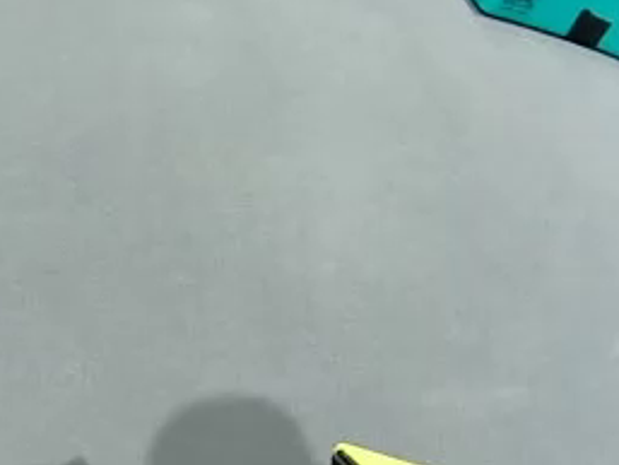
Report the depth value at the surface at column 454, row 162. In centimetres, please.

33.2

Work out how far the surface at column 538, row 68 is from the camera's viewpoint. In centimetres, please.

43.8

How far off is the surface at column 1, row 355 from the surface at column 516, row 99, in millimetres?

409

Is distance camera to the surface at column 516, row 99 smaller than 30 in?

Yes.

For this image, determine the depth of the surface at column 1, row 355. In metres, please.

0.192

